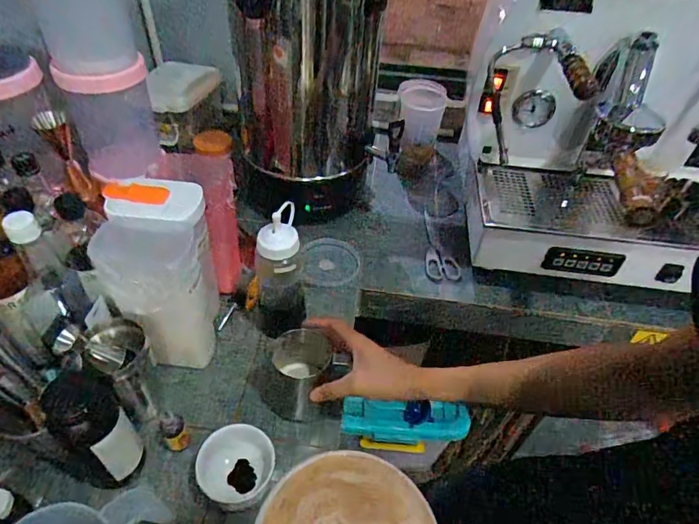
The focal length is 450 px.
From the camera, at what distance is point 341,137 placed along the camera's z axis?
1027 millimetres

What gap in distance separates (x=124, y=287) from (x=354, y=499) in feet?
1.414

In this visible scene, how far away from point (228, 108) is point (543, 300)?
884mm

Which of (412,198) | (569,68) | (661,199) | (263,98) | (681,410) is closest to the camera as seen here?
(681,410)

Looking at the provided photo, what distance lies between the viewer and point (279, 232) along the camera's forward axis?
0.615m

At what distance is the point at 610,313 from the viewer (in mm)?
816

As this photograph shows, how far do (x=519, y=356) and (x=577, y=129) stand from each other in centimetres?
42.0

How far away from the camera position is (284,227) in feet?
2.030

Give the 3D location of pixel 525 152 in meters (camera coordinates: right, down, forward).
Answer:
(0.320, -0.201, 0.835)

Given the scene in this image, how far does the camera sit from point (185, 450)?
1.995ft

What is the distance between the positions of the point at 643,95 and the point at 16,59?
91.5cm

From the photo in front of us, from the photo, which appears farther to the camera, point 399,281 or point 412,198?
point 412,198

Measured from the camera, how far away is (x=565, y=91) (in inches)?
29.24

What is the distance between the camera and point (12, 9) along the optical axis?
561mm

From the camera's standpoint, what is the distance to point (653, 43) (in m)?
0.663

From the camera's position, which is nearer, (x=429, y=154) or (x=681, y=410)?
(x=681, y=410)

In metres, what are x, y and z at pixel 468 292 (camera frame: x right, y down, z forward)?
(0.217, 0.056, 0.837)

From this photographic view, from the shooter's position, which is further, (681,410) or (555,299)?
(555,299)

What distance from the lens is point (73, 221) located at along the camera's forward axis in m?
0.537

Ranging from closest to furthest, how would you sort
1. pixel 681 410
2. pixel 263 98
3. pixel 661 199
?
pixel 681 410, pixel 661 199, pixel 263 98

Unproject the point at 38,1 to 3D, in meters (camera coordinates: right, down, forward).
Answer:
(-0.401, -0.337, 0.561)

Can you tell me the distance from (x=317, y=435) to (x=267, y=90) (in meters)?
0.619
